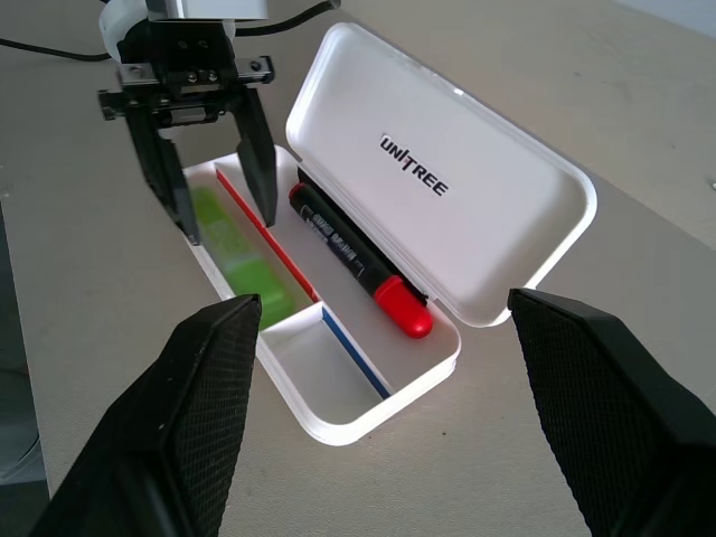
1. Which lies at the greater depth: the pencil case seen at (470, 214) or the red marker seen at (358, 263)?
The red marker
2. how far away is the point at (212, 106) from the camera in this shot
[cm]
Approx. 24.9 cm
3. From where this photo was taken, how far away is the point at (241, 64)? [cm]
Approx. 24.1 cm
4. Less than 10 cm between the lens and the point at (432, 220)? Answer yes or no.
No
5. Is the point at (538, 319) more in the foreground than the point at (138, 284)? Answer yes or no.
Yes
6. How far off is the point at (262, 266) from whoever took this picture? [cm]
Approx. 28.6 cm
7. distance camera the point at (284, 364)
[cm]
Approx. 26.8 cm
